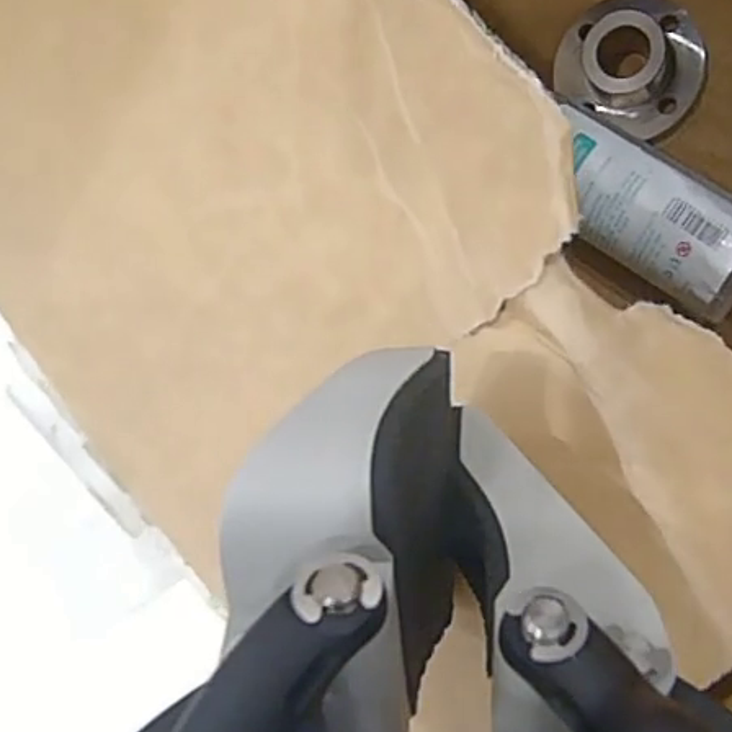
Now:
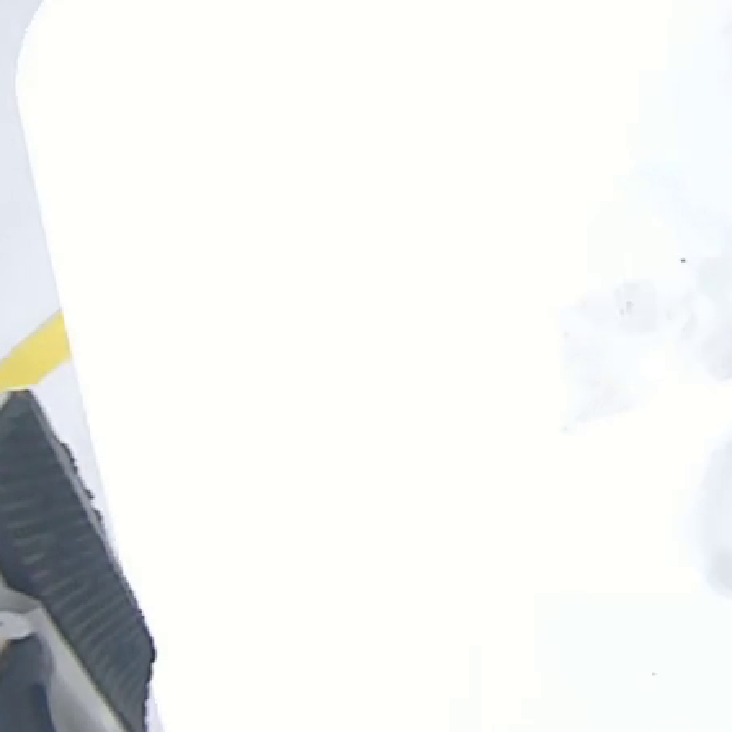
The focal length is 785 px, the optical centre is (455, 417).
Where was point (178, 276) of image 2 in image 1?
out of view
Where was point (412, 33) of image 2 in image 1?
out of view
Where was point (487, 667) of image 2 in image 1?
out of view
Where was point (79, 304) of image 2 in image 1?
out of view
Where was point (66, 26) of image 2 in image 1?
out of view
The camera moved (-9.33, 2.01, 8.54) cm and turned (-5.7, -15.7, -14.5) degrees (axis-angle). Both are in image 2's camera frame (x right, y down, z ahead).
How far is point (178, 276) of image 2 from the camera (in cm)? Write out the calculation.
In image 1: out of view, so can't triangulate
Estimated depth ≈ 41.3 cm
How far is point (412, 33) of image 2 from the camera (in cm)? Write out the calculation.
In image 1: out of view, so can't triangulate
Estimated depth ≈ 34.0 cm
